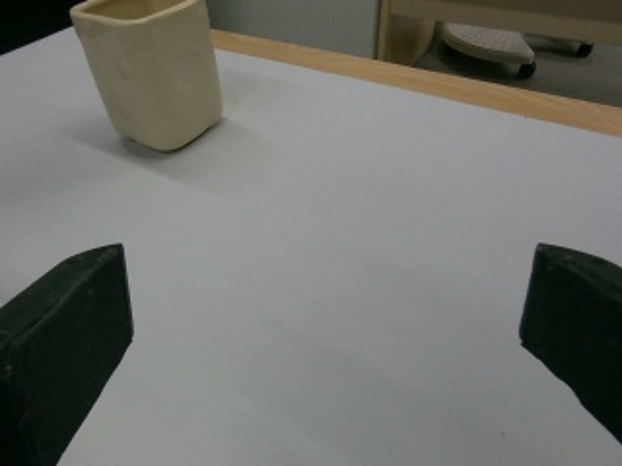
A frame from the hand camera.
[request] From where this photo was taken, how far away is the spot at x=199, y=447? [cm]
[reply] 18.5
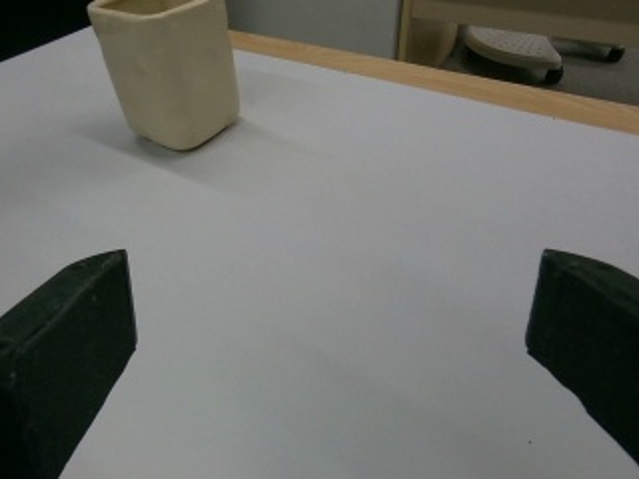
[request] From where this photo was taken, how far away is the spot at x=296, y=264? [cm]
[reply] 26.2
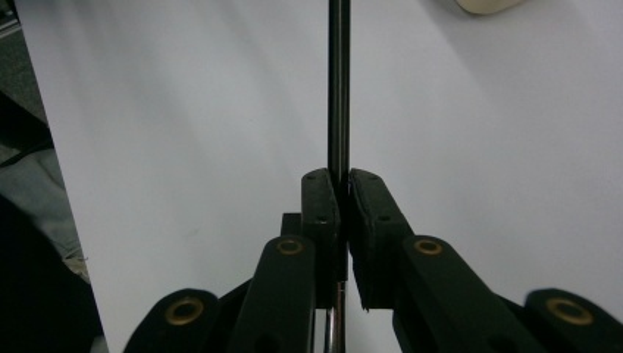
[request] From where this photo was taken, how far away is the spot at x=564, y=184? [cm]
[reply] 19.1
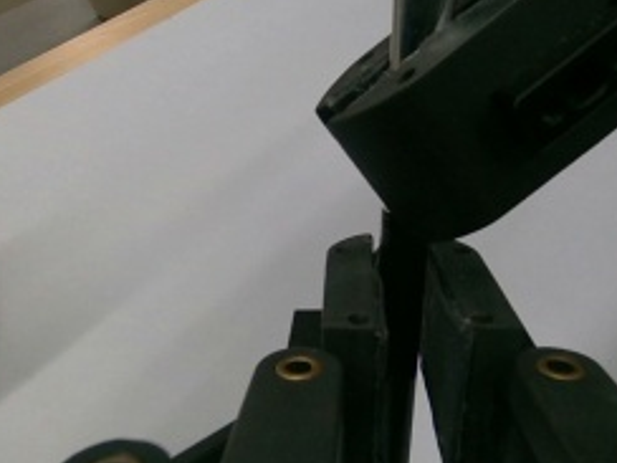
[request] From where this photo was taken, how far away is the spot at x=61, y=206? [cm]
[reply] 30.2
